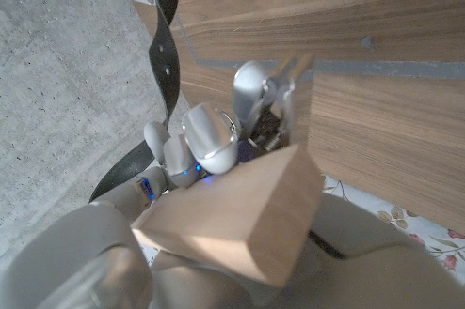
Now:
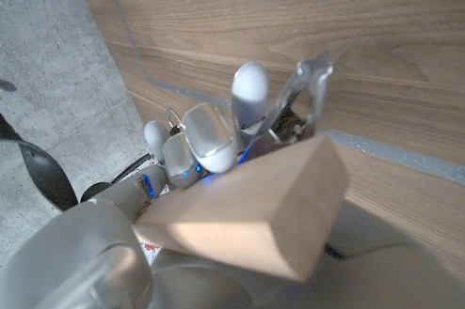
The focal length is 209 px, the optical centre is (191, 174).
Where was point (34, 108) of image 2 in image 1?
[95, 113]
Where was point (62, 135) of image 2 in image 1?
[121, 135]
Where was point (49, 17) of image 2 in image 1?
[97, 20]
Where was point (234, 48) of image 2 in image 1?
out of view
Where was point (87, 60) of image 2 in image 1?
[135, 56]
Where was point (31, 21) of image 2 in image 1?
[83, 28]
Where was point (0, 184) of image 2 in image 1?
[76, 187]
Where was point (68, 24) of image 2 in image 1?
[114, 23]
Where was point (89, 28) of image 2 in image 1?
[134, 22]
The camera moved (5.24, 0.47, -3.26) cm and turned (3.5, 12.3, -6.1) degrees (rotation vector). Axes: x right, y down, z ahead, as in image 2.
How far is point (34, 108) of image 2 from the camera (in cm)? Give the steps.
Same point in image 1: (95, 113)
Lens distortion: small, but non-square pixels can throw off triangulation
Depth ≈ 67.9 cm
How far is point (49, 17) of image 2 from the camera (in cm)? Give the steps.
Same point in image 1: (97, 20)
Lens distortion: small, but non-square pixels can throw off triangulation
Depth ≈ 61.6 cm
